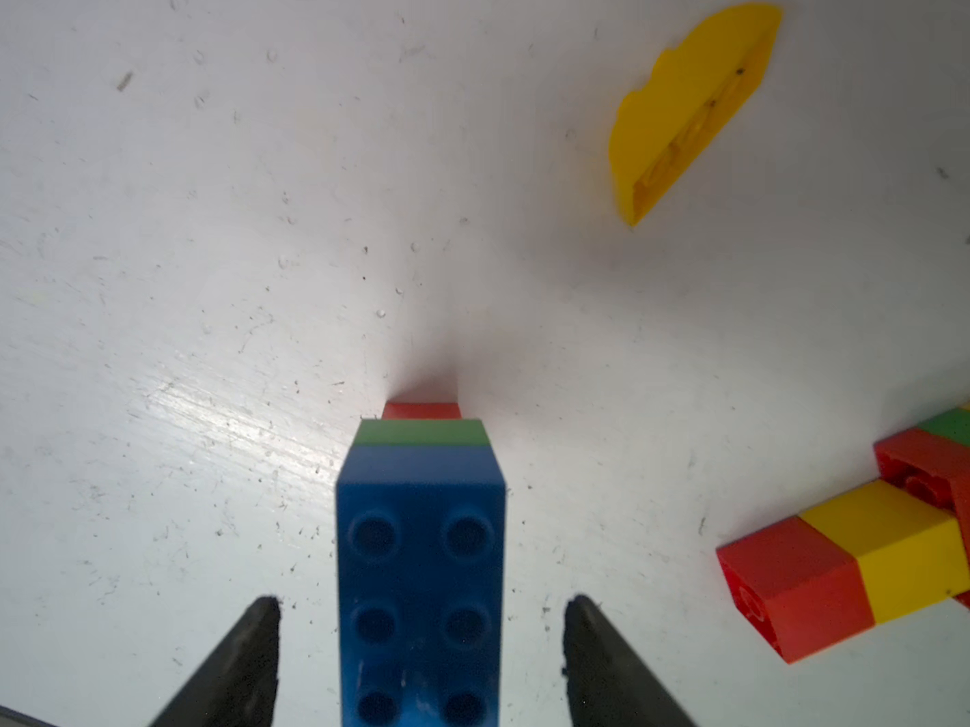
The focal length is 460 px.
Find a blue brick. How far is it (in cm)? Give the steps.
Position in the image: (421, 508)
Opposite edges: (338, 594), (502, 594)
Size in the image = 502 - 338 = 164 px
True size ~ 3.0 cm
Distance = focal length * true size / size in the image = 460 * 3.0 / 164 = 8.4 cm
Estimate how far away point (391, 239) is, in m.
0.19
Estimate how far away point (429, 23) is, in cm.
17.0
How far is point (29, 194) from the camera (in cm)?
18.1
